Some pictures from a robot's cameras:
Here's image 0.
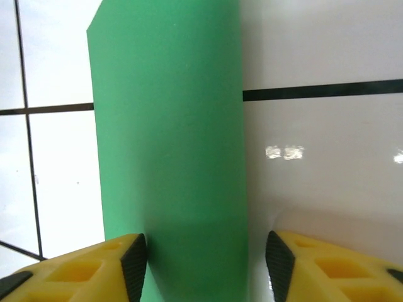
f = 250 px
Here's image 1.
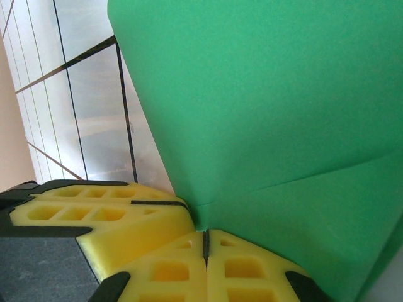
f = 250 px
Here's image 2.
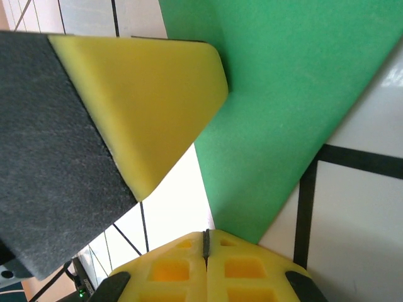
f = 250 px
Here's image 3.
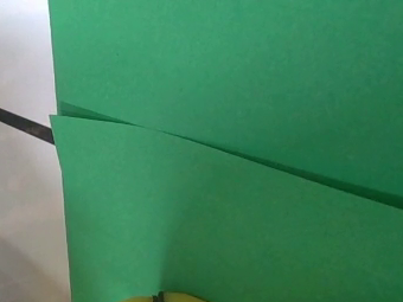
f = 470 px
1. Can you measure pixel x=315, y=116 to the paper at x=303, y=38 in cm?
about 1.1 centimeters
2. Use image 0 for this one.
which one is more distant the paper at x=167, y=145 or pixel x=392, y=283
the paper at x=167, y=145
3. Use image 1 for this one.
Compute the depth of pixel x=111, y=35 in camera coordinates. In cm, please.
about 12.5 centimeters
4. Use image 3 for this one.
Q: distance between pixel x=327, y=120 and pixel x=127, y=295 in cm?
about 6.2 centimeters
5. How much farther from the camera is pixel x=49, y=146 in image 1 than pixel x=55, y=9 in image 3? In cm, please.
23.0 centimeters
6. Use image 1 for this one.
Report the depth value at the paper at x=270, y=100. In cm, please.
about 6.3 centimeters
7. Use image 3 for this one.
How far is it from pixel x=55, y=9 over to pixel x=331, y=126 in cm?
about 6.5 centimeters
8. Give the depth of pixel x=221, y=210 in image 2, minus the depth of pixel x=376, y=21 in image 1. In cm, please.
4.4 centimeters
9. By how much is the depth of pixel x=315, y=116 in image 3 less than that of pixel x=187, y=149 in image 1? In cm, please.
2.9 centimeters
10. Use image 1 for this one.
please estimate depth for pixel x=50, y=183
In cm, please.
about 11.6 centimeters
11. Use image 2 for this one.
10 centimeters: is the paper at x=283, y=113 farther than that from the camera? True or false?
false
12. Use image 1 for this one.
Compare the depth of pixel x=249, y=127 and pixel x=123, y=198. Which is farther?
pixel x=123, y=198
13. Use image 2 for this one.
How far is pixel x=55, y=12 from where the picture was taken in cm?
about 19.6 centimeters
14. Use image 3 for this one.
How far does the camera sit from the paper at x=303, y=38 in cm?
about 6.4 centimeters
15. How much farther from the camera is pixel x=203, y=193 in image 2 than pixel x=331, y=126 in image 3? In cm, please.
3.1 centimeters
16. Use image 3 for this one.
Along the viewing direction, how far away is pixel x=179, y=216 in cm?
about 8.6 centimeters
